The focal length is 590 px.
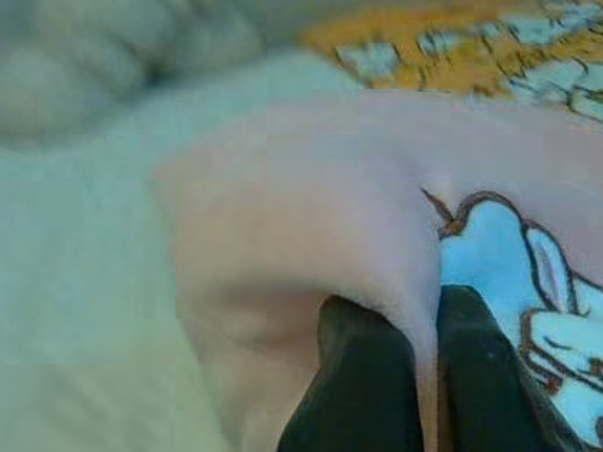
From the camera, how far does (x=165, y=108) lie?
3.114ft

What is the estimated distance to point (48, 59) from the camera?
2.920 feet

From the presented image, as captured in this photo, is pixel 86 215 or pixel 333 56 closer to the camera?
pixel 86 215

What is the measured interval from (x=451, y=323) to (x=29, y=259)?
628 mm

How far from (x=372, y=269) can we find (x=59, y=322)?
50.4 centimetres

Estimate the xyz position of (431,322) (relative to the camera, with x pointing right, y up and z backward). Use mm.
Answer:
(18, -13, -78)

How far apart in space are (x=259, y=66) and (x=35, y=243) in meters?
0.546

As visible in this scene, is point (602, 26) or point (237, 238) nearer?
point (237, 238)

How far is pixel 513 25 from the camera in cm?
102.3

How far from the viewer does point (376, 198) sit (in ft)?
0.322

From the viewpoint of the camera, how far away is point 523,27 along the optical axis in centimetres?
100.8

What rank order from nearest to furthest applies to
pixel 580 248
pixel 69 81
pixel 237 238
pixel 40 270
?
pixel 237 238
pixel 580 248
pixel 40 270
pixel 69 81

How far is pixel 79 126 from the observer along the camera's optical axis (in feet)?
2.928

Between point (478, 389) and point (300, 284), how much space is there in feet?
0.120

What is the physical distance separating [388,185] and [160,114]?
86.9 cm

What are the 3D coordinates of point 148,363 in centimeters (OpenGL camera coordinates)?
(-11.8, -10.8, -46.4)

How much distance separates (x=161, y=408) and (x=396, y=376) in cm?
38.8

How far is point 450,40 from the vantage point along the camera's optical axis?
1001 millimetres

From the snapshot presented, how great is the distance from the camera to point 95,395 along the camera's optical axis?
17.52 inches

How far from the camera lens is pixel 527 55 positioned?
34.95 inches

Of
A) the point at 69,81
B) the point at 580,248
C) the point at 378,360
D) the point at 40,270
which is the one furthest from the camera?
the point at 69,81

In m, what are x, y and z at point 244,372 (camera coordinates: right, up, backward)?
(-0.012, -0.032, -0.128)
